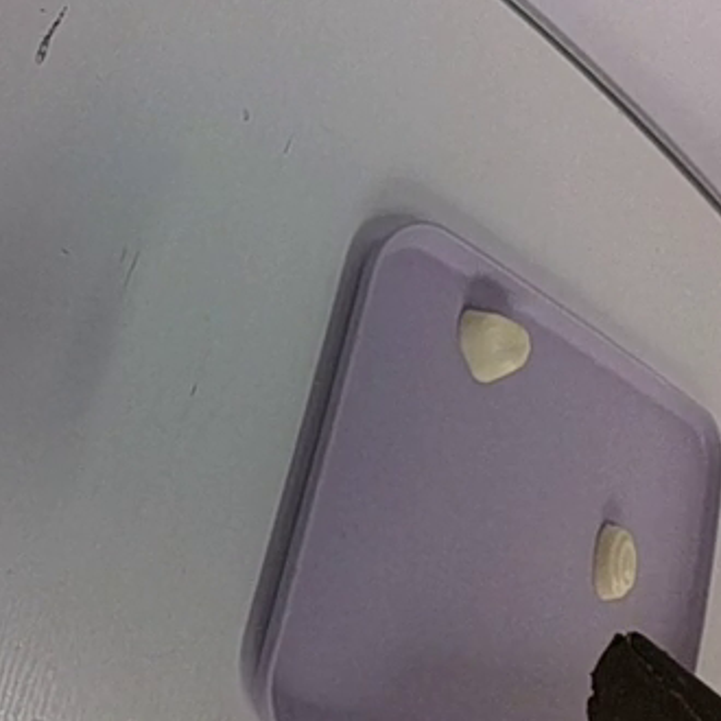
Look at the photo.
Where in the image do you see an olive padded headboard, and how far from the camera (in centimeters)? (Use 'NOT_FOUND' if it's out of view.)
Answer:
NOT_FOUND
